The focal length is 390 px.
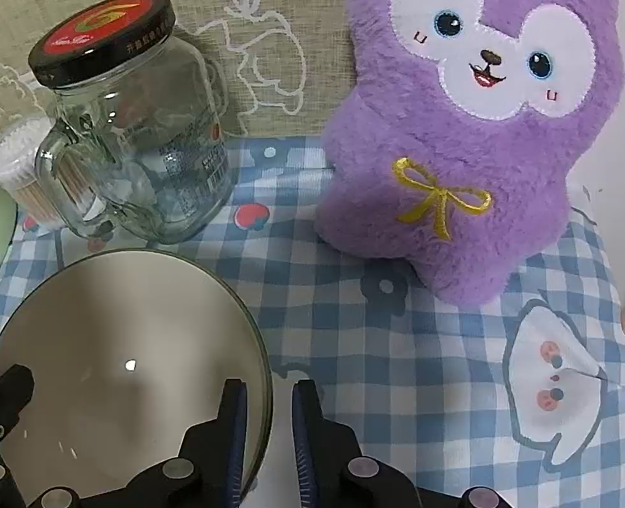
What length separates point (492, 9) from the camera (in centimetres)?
12.0

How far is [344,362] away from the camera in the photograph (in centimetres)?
19.2

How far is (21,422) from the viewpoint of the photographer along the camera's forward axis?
0.12 metres

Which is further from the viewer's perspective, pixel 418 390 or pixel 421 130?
pixel 418 390

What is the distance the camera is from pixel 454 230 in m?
0.17

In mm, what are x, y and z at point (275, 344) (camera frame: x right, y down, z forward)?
(-19, 47, 198)

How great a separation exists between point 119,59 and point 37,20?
0.439 ft

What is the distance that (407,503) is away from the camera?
63 mm

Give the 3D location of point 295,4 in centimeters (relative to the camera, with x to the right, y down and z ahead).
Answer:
(-0.6, -14.5, 19.4)

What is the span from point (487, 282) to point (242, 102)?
19.3 centimetres

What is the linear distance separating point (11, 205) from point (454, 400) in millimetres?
353

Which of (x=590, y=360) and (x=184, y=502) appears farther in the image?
(x=590, y=360)

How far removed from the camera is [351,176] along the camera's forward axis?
186mm

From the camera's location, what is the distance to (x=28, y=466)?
11.2 cm

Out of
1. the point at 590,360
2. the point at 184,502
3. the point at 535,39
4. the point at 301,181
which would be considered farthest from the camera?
the point at 301,181

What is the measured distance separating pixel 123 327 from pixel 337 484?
12.5cm

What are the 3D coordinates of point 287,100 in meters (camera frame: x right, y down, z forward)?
(-0.015, -0.105, 0.254)

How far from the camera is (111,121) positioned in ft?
0.51

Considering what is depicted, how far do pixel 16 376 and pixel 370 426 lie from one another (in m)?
0.16

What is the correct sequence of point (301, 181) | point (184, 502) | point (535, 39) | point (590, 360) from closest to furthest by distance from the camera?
1. point (184, 502)
2. point (535, 39)
3. point (590, 360)
4. point (301, 181)

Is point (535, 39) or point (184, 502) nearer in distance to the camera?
point (184, 502)

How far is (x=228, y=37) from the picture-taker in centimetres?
21.1

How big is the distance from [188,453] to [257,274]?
0.15m
